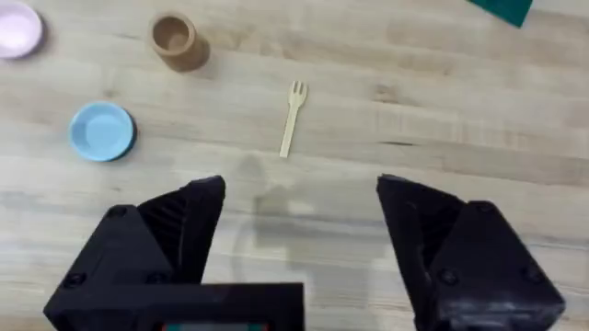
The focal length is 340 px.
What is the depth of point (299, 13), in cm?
49.1
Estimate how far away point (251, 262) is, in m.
0.451
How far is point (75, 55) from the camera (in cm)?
45.6
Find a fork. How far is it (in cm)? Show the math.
Pixel: (293, 118)
Edge pixels: (279, 153), (301, 81)
Apparent size = sqrt((301 - 279)^2 + (153 - 81)^2) = 75 px
True size ≈ 10.8 cm
Distance = focal length * true size / apparent size = 340 * 10.8 / 75 = 49.0 cm
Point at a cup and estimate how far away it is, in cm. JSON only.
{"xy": [177, 41], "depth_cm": 44.9}
